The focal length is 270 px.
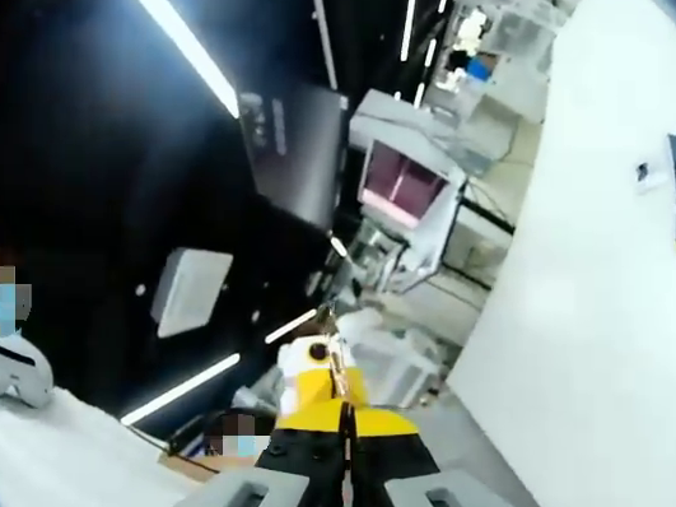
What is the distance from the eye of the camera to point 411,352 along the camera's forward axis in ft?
4.54

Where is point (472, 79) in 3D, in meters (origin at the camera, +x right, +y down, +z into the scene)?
(1.469, -1.999, 2.286)

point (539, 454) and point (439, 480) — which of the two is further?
point (539, 454)

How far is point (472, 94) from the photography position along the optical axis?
2.47m

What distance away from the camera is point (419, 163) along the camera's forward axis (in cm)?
62.3

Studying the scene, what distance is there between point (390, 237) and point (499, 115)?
270.3cm

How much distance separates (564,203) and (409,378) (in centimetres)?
132.6

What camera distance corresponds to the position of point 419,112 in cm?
367.7

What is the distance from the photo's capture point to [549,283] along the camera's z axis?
28.7 centimetres

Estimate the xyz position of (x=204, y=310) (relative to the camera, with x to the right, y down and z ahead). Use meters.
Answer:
(-1.490, 0.600, 2.687)

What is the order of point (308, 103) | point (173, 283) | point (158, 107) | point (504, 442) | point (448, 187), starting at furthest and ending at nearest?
point (173, 283)
point (158, 107)
point (448, 187)
point (308, 103)
point (504, 442)

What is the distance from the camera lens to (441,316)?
173.6 centimetres

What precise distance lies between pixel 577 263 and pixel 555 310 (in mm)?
68

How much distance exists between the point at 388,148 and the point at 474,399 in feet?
1.91

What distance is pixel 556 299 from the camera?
255 mm

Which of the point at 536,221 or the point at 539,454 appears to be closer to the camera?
the point at 539,454

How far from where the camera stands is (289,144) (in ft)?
2.38

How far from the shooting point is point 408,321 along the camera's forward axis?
1788 millimetres

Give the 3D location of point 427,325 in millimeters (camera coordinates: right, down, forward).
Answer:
(621, 495, 1758)

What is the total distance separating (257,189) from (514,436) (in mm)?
1121

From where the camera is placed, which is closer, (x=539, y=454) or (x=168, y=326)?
(x=539, y=454)

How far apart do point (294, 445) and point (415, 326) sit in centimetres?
185.4

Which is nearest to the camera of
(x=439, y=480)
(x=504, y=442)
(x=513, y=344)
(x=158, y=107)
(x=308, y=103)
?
(x=439, y=480)
